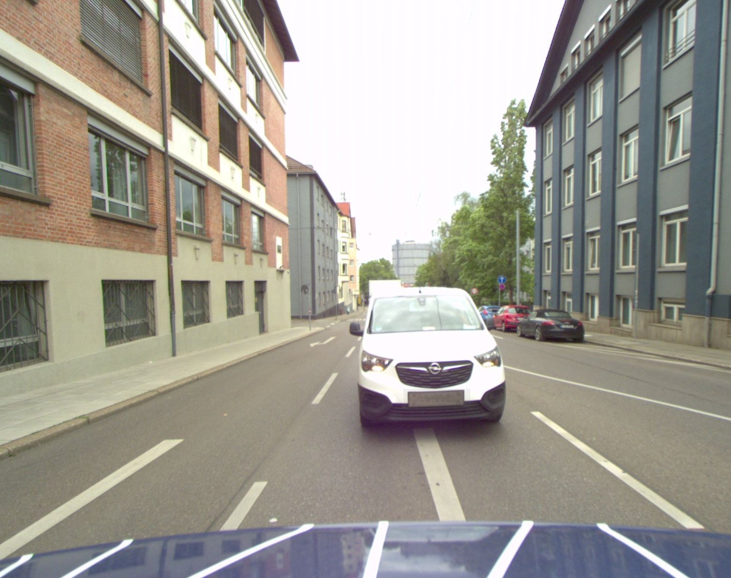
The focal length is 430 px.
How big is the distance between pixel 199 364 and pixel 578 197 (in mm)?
20238

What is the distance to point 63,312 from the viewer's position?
883 centimetres

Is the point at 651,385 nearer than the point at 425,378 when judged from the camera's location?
No

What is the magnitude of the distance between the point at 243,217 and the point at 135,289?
9.05 meters

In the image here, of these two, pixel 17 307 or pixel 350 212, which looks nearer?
pixel 17 307

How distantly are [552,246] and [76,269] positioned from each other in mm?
25213

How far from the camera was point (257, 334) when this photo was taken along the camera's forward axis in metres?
21.6

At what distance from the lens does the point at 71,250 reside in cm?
922

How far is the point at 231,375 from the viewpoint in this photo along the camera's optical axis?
1106 centimetres

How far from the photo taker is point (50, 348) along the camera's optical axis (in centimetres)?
847

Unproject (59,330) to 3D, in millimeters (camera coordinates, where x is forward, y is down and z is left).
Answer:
(8709, 847, 6047)

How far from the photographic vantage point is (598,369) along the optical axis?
33.6 ft

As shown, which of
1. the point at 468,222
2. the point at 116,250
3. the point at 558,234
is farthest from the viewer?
the point at 468,222

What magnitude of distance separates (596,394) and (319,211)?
123 feet

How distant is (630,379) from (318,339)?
14888 millimetres

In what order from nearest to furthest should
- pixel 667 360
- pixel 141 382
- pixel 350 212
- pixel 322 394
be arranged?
pixel 322 394 < pixel 141 382 < pixel 667 360 < pixel 350 212

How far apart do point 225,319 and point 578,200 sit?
18.7 m

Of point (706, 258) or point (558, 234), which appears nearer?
point (706, 258)

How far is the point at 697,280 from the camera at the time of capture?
540 inches

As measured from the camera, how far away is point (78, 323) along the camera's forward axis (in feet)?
30.3

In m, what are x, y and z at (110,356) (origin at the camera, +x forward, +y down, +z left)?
(10.22, 1.60, 5.94)

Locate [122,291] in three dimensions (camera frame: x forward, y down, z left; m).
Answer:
(10.95, 0.09, 6.05)

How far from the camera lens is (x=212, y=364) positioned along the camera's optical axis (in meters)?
12.4
